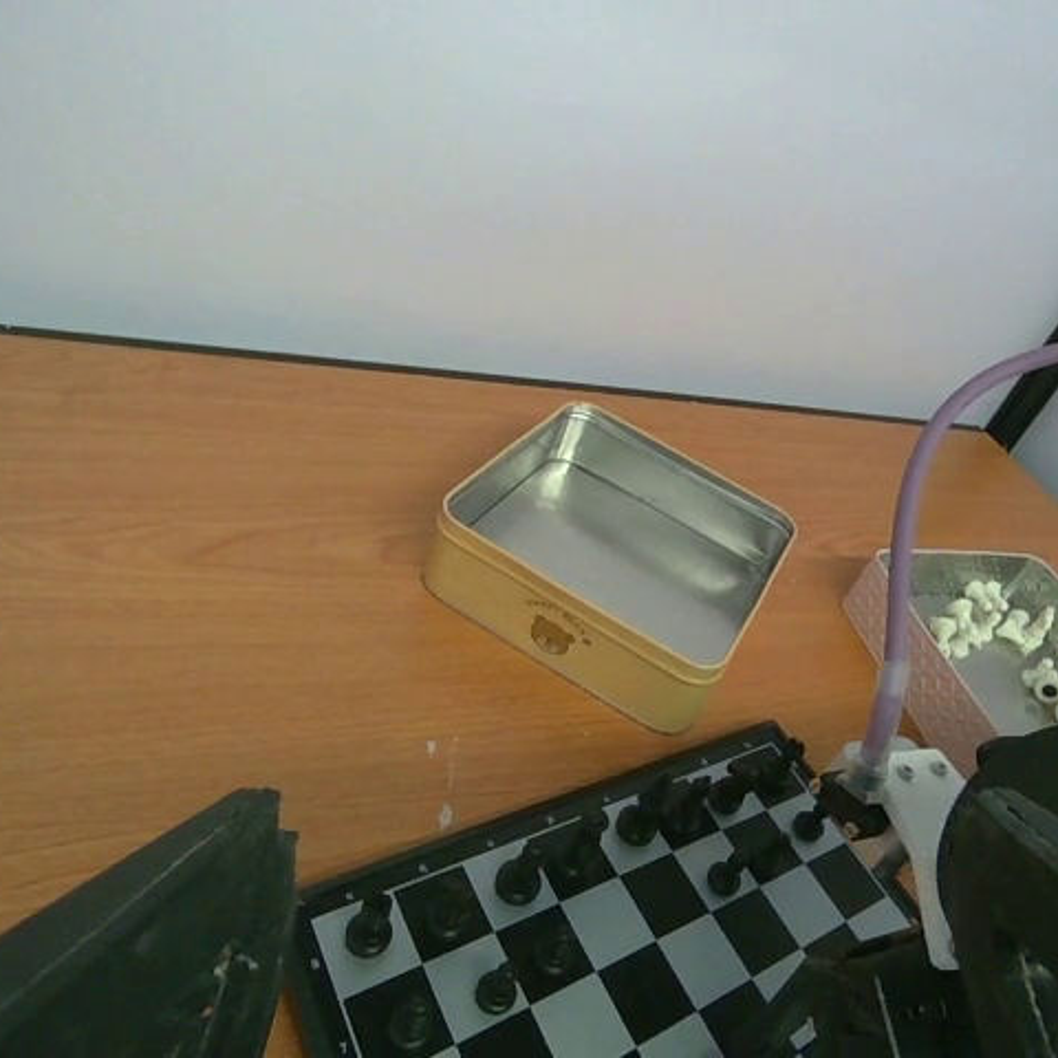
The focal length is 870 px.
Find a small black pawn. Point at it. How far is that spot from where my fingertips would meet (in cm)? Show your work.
Where the fingertips would meet: pixel (624, 847), depth ≈ 9.5 cm
Small black pawn: pixel (371, 931), depth ≈ 32.1 cm
Ahead = object depth − fingertip depth = 32.1 − 9.5 = 22.6 cm
Right of the fingertips ≈ -9.2 cm
Down from the fingertips ≈ 11.5 cm
Straight-line distance = √(ahead² + right² + down²) = √(22.6² + (-9.2)² + 11.5²) = 27.0 cm
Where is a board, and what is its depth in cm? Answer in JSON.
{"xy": [675, 964], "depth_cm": 36.3}
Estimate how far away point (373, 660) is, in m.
0.454
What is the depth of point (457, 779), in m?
0.416
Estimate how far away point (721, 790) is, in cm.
42.7
